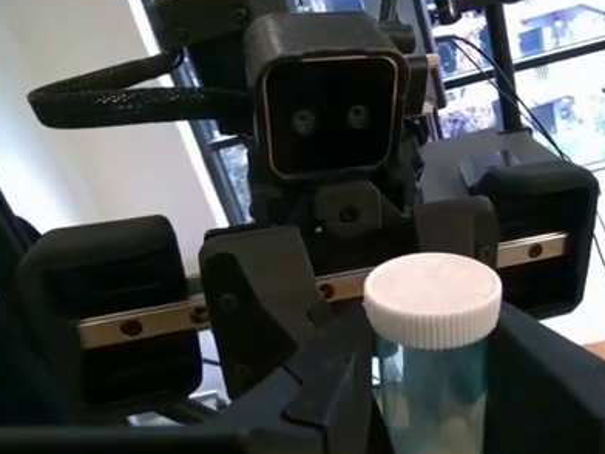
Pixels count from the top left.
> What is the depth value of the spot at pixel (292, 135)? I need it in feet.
Estimated at 0.5 feet.
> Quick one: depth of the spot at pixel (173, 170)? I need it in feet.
Somewhere near 9.8 feet.
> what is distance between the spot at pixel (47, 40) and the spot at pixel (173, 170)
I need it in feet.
My estimate is 2.8 feet.
